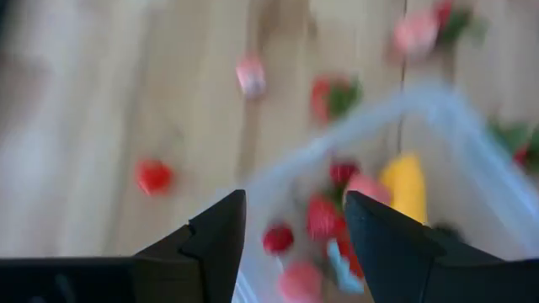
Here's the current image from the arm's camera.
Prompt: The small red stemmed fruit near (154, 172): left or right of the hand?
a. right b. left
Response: b

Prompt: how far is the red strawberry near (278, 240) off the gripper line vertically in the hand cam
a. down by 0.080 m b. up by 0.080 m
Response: a

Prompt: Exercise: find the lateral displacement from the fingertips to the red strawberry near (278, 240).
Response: left by 0.005 m

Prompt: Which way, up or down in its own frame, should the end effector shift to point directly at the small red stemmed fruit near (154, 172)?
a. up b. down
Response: b

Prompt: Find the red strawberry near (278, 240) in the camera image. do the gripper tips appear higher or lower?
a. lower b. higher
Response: b

